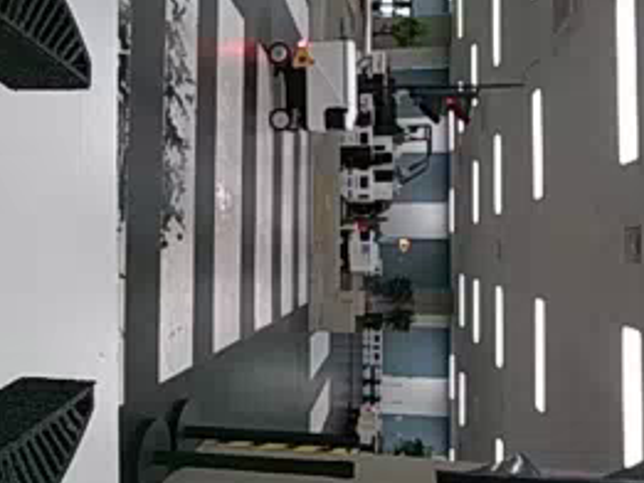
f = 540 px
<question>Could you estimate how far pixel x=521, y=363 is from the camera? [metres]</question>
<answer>6.932 metres.</answer>
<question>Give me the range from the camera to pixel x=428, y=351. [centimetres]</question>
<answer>1276.4 centimetres.</answer>
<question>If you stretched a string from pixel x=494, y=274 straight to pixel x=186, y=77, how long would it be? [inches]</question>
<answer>279.0 inches.</answer>
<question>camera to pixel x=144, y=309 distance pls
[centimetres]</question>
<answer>225.5 centimetres.</answer>
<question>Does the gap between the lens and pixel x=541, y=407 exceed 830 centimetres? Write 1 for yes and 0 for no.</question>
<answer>0</answer>
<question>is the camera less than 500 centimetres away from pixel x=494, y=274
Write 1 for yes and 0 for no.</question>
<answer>0</answer>
